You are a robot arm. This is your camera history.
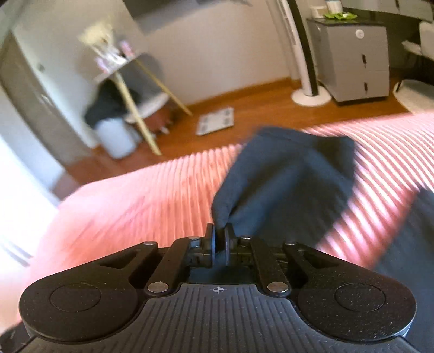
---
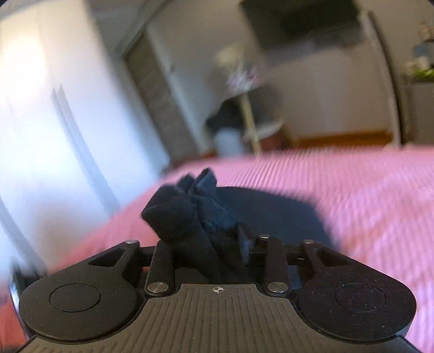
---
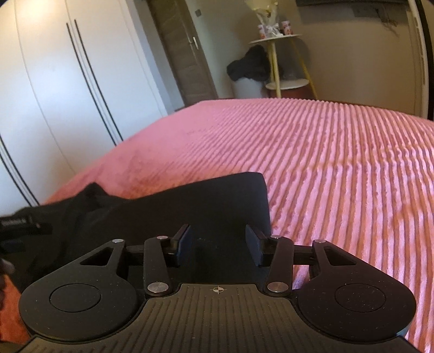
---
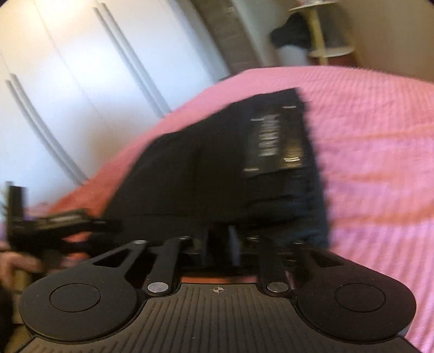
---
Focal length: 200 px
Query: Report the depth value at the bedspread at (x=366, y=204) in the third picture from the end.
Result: 0.9 feet
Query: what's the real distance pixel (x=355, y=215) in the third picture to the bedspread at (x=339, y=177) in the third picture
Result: 0.2 feet
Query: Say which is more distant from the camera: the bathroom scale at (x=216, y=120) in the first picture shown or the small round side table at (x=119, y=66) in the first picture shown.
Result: the bathroom scale
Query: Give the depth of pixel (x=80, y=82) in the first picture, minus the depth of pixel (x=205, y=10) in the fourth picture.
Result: -2.3 feet
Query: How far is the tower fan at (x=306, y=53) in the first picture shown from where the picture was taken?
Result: 3.4 feet
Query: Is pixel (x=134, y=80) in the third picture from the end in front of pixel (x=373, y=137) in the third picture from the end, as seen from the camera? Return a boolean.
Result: false
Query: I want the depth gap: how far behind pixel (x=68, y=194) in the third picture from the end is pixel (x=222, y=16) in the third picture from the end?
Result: 1.3 feet
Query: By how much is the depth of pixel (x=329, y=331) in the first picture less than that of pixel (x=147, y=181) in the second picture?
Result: 5.2 feet
